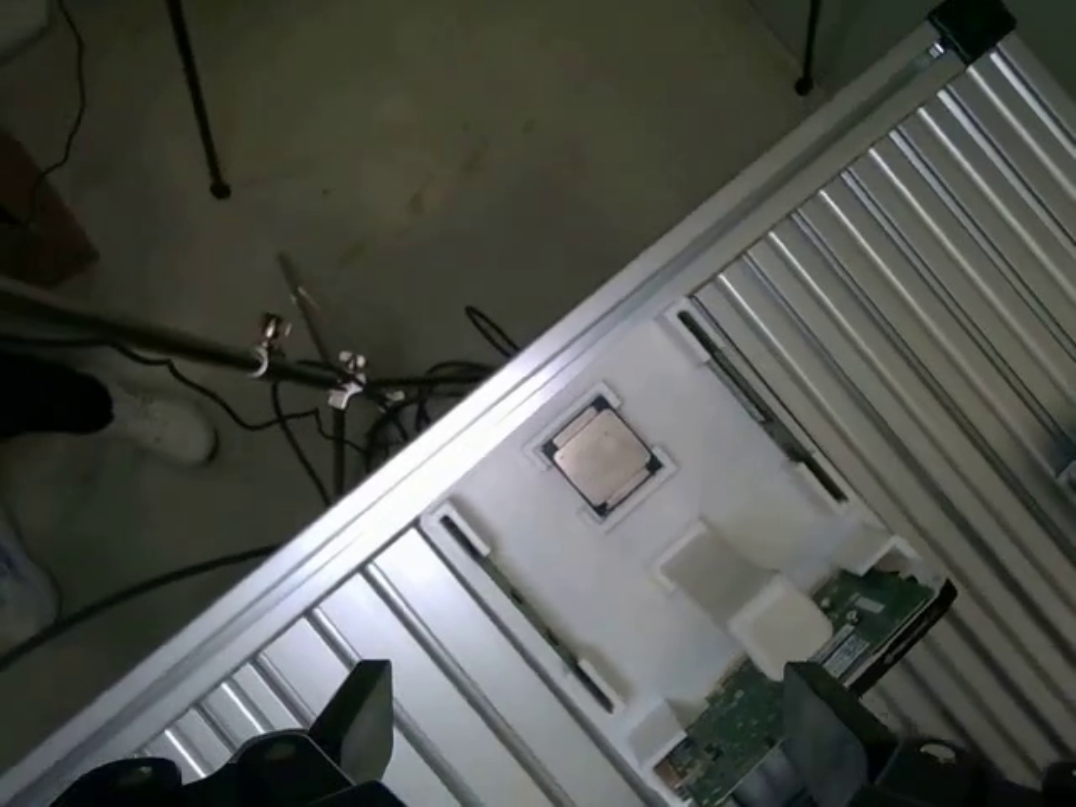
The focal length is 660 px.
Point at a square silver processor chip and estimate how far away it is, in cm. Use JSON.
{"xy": [602, 458], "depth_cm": 35.8}
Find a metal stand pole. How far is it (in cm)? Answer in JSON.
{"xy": [219, 185], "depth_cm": 122.2}
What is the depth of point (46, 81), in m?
1.246
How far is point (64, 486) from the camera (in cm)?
120.4
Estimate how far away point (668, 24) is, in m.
1.280
